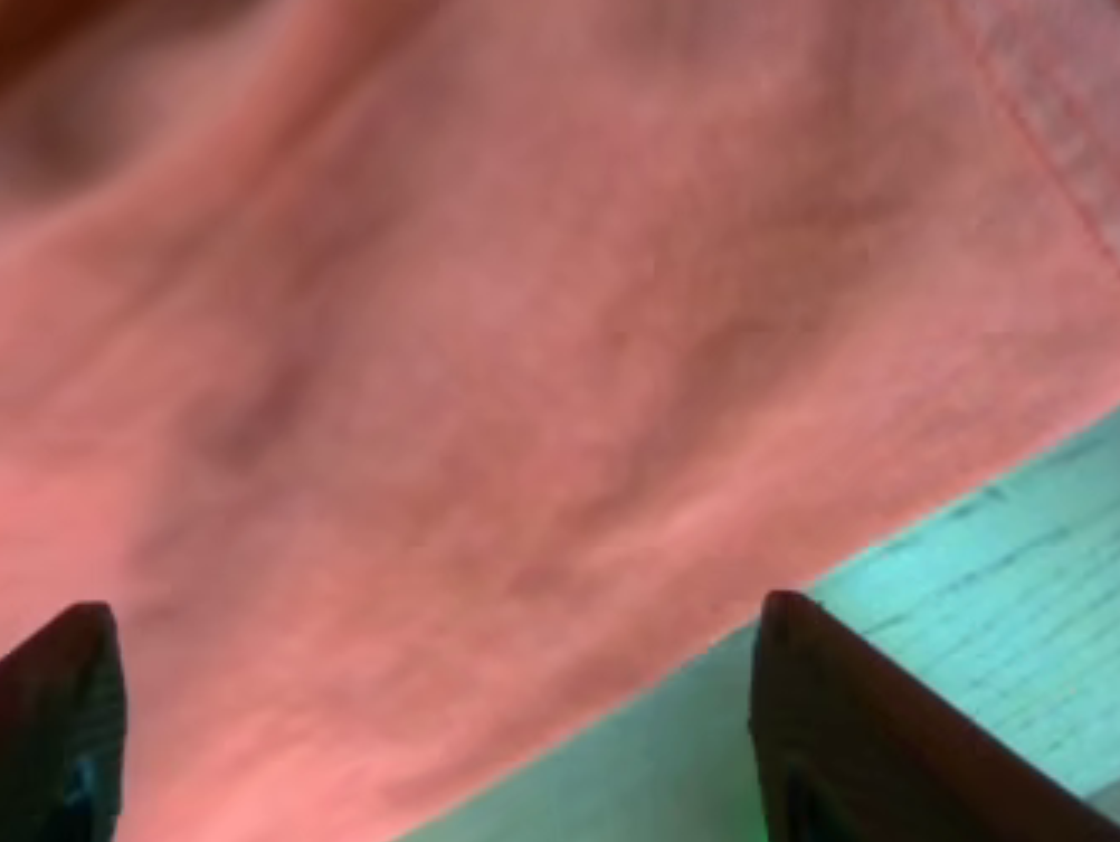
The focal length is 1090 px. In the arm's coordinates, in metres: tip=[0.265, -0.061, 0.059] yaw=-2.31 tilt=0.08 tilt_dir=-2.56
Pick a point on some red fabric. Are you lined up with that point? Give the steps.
Red fabric: pixel (330, 172)
Going straight down, the gripper lands at: (398, 344)
Gap right in the picture: about -0.009 m
Gap up in the picture: about 0.024 m
Picture right, in the arm's axes = (cos(yaw), sin(yaw)) = (cos(-2.31), sin(-2.31)) = (-0.674, -0.739)
Picture up, in the arm's axes = (-sin(yaw), cos(yaw)) = (0.739, -0.674)
Move = gap right * picture right + gap up * picture up = -0.009 * (-0.674, -0.739) + 0.024 * (0.739, -0.674) = (0.024, -0.010) m
Goal = tip + move = (0.265, -0.061) + (0.024, -0.010) = (0.289, -0.071) m
Length of the move = sqrt(0.024^2 + (-0.010)^2) = 0.026 m
Lined up (within 0.02 m)? 0.026 >= 0.02, so no
